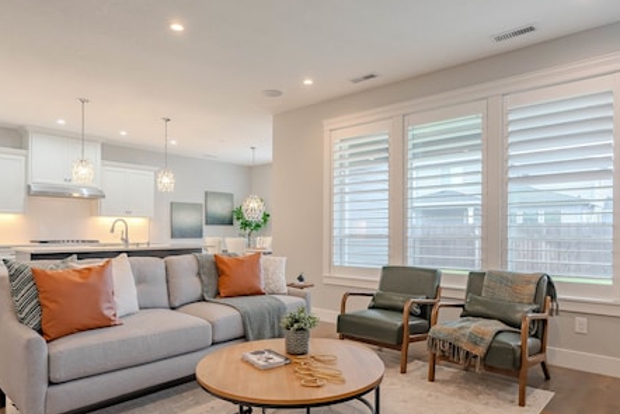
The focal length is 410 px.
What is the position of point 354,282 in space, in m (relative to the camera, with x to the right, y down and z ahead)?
(0.56, 0.97, 5.12)

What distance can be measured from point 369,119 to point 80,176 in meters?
3.92

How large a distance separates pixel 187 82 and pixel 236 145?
11.4 ft

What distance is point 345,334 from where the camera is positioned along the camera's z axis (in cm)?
374

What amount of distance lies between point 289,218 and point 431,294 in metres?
2.64

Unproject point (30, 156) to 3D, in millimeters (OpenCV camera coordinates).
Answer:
(-4600, -809, 6797)

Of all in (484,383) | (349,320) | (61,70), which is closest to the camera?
(484,383)

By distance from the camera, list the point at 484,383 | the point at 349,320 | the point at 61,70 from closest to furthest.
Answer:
1. the point at 484,383
2. the point at 349,320
3. the point at 61,70

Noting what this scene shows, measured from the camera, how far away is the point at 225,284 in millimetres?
3809

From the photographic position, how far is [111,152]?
27.0 feet

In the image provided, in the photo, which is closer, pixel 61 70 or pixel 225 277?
pixel 225 277

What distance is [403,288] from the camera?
4042 mm

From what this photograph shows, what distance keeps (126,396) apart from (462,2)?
150 inches

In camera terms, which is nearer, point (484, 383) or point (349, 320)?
point (484, 383)

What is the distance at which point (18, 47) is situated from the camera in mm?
3980

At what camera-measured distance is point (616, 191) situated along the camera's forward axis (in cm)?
342

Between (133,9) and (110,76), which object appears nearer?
(133,9)

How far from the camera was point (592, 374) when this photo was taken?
3.38 m

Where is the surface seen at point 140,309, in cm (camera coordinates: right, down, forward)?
(-140, 86, 334)

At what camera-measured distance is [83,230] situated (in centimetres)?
773

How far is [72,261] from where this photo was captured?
9.76 ft

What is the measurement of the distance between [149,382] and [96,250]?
275cm

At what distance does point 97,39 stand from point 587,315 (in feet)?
16.3
